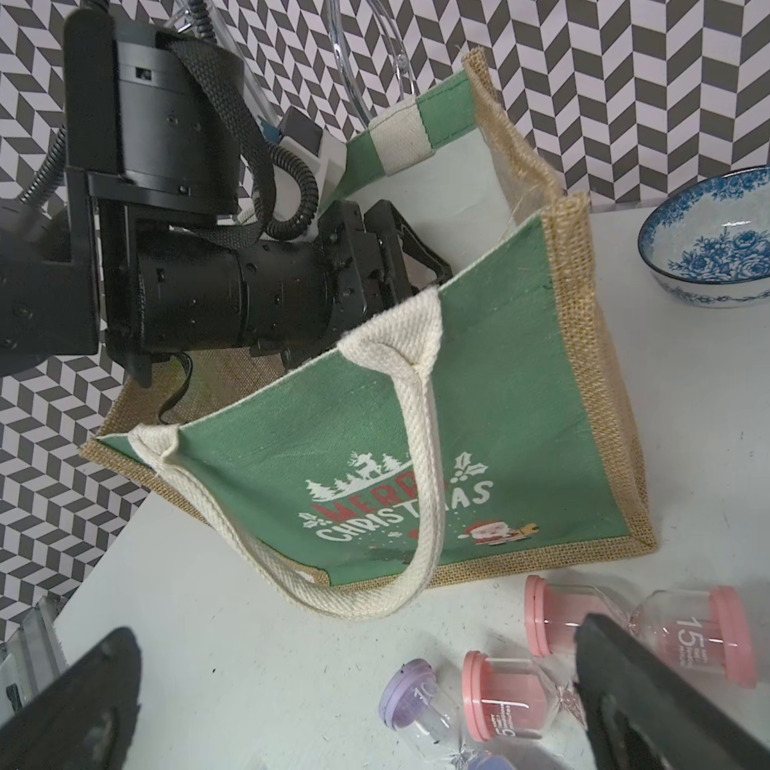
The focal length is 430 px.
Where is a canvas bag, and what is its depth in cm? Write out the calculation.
Position in the image: (438, 458)
Edge pixels: (277, 588), (591, 249)
Size in the image = sqrt((591 - 277)**2 + (588 - 249)**2) = 462 px
Real size ~ 20.6 cm
Distance from the camera = focal length * real size / size in the image = 430 * 20.6 / 462 = 19.2 cm
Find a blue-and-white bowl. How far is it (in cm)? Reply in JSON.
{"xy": [733, 242], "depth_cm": 36.3}
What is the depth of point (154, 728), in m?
0.392
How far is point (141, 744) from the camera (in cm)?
39.0
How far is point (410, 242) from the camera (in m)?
0.283
